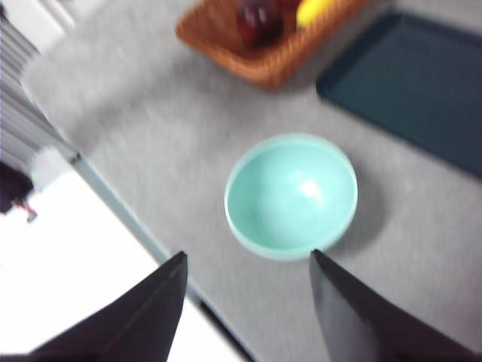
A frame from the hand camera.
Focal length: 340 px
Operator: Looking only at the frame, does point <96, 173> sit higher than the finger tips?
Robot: Yes.
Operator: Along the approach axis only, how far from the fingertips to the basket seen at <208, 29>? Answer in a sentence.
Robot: Along where the gripper points, the separation between its tips and the basket seen at <208, 29> is 17.0 in.
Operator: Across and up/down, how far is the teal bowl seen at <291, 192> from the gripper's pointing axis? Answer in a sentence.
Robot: To line the gripper up with the teal bowl seen at <291, 192> in its own frame, it should move 1.8 in right and 2.7 in down.
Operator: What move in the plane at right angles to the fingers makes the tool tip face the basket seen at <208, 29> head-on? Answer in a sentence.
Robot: You point straight at the basket seen at <208, 29> after moving 2.2 in left and 3.8 in up.
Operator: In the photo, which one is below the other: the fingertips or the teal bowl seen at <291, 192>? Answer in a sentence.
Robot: In the photo, the fingertips are below the teal bowl seen at <291, 192>.
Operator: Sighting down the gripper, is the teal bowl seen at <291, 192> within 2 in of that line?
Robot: no
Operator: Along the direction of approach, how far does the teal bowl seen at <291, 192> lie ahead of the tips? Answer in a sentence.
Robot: Depth-wise, along the approach, the teal bowl seen at <291, 192> lies in front of the fingers by 8.8 in.
